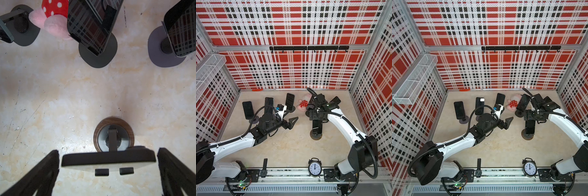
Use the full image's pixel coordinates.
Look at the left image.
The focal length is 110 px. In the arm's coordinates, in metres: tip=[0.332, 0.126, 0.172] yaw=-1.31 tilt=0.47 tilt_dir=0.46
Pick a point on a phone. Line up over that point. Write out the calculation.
Phone: at (108, 160)
Going straight down, the gripper lands at: (107, 158)
Gap right in the image ≈ 0.003 m
Gap up in the image ≈ 0.011 m
Image right, in the arm's axes = (cos(yaw), sin(yaw)) = (cos(-1.31), sin(-1.31)) = (0.258, -0.966)
Image up, in the arm's axes = (-sin(yaw), cos(yaw)) = (0.966, 0.258)
Move = gap right × image right + gap up × image up = 0.003 × (0.258, -0.966) + 0.011 × (0.966, 0.258) = (0.011, 0.000) m
New position = tip + move = (0.332, 0.126) + (0.011, 0.000) = (0.343, 0.126) m
Length of the move = √(0.011² + 0.000²) = 0.011 m
Lined up before moving (within 0.02 m)? 0.011 < 0.02, so yes
